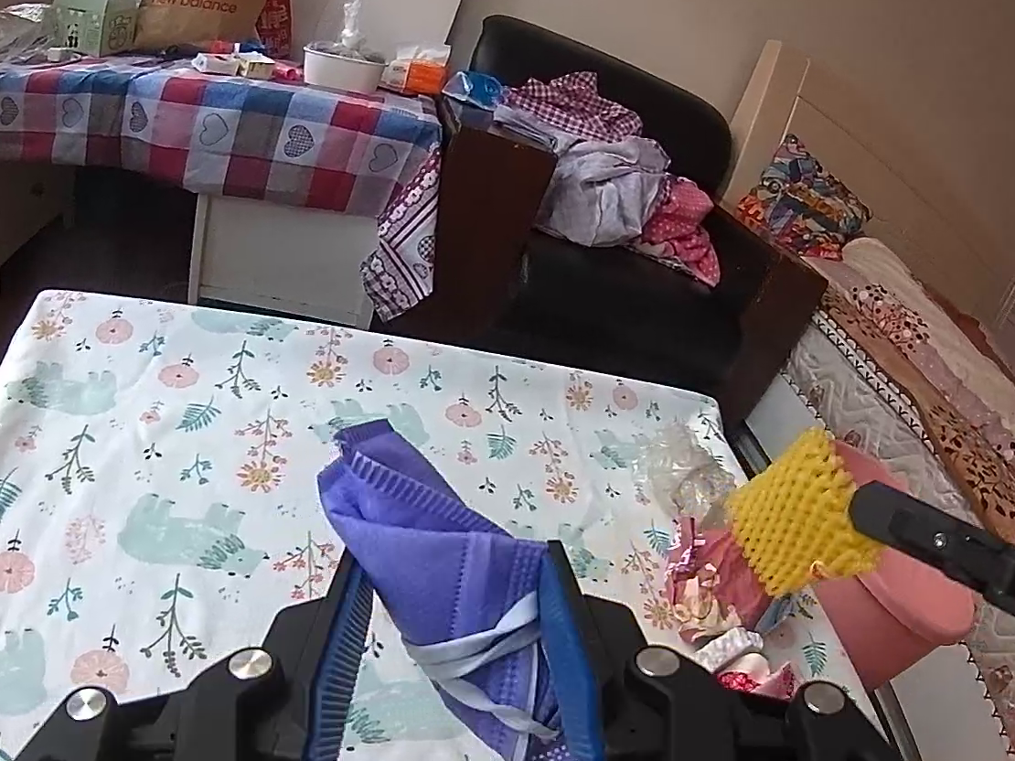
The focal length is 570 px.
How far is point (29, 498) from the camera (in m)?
0.202
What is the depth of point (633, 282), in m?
1.082
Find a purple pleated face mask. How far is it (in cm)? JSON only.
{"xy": [458, 583], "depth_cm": 11.0}
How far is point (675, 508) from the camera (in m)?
0.343
